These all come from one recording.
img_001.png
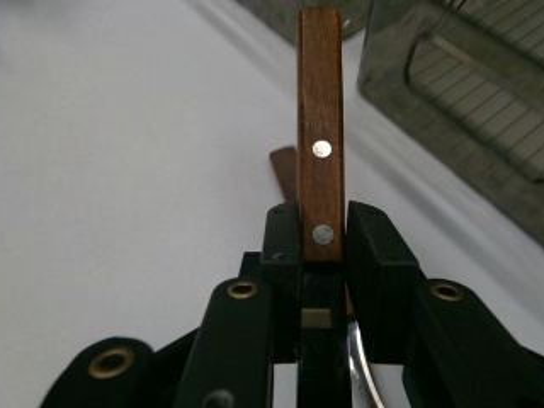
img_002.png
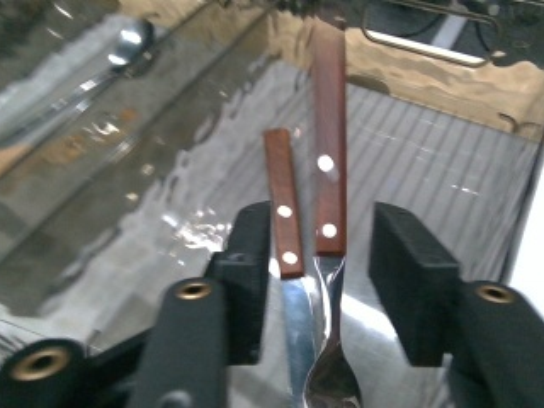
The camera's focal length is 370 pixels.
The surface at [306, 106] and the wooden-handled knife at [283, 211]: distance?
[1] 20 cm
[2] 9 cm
[2] 9 cm
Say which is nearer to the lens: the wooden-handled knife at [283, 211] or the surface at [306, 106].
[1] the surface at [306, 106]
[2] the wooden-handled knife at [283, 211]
[2] the wooden-handled knife at [283, 211]
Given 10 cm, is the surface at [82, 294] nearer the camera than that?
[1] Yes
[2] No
[2] No
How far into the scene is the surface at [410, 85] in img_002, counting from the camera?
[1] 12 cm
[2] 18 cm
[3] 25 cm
[3] 25 cm
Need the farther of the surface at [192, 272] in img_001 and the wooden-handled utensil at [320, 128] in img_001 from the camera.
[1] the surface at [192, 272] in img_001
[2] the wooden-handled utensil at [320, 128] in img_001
[1] the surface at [192, 272] in img_001
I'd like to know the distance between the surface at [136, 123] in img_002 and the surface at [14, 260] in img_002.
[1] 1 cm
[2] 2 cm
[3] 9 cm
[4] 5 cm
[3] 9 cm
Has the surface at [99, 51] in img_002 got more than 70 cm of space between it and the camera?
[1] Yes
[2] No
[2] No
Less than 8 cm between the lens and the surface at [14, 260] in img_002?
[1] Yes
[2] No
[2] No
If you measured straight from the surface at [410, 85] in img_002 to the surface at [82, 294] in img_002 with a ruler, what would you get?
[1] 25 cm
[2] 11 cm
[1] 25 cm
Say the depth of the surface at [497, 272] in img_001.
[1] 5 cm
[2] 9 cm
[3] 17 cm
[3] 17 cm
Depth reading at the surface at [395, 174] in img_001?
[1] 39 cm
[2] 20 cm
[2] 20 cm
